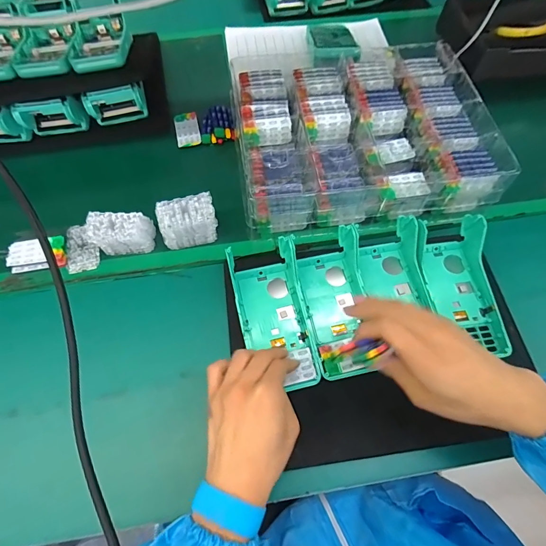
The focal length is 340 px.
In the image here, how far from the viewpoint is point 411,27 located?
753 mm

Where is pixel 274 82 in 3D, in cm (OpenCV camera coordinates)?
(0.2, -27.8, 49.9)

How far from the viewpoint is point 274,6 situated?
66.6 centimetres

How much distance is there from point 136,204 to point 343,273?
412 millimetres

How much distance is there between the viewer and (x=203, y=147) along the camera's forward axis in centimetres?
53.8

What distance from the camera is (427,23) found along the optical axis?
0.72m

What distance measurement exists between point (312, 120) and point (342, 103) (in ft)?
0.18

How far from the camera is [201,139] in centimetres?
52.6

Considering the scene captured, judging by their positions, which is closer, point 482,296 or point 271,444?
point 271,444

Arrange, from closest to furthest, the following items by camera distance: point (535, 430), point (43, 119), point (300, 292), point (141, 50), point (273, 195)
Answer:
point (535, 430), point (300, 292), point (273, 195), point (43, 119), point (141, 50)

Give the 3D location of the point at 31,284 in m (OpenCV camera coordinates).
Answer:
(-0.303, 0.014, 0.428)

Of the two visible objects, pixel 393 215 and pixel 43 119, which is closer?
pixel 393 215

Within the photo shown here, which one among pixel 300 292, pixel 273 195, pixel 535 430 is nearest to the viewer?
pixel 535 430

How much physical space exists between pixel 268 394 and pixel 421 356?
130 mm

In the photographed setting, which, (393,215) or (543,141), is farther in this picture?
(543,141)

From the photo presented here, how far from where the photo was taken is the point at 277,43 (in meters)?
0.64

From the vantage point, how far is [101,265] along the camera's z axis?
17.34 inches

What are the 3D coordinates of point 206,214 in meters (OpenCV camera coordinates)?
(-0.079, -0.070, 0.406)

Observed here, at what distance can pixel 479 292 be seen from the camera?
1.389 ft

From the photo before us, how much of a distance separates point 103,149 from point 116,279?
0.877ft

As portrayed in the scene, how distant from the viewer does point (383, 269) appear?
44.1cm

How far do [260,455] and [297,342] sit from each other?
0.14 meters

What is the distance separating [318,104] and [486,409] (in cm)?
41.7
